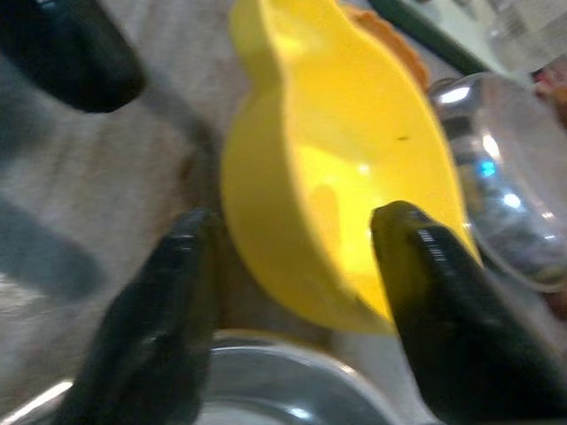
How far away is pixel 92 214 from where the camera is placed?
10.2 cm

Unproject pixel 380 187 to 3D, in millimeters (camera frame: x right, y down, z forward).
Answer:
(50, -10, 186)

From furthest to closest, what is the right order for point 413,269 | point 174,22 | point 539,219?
point 539,219
point 174,22
point 413,269

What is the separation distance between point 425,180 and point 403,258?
113 mm

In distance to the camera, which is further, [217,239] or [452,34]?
[452,34]

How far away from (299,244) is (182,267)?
37mm

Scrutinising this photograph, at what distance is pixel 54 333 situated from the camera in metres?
0.086

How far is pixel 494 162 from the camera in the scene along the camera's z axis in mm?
204

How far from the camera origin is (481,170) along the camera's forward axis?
0.681 feet

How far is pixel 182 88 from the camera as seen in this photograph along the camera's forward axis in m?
0.136

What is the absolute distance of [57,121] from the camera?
0.101 metres

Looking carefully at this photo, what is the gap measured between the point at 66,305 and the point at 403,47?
0.243 metres

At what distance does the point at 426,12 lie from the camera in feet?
1.026

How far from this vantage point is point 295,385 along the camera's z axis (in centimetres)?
11.4

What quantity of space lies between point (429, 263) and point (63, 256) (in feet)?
0.299

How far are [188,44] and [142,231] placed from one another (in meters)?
0.083

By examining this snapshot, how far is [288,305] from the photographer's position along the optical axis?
0.115m

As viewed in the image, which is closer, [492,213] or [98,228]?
[98,228]

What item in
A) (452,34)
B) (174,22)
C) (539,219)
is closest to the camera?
(174,22)

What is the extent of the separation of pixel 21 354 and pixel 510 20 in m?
0.490

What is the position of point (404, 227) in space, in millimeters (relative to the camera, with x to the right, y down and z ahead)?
(28, 5, 84)

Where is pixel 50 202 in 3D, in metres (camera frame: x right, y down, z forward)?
(-0.064, -0.001, 0.098)

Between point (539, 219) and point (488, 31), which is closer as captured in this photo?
point (539, 219)
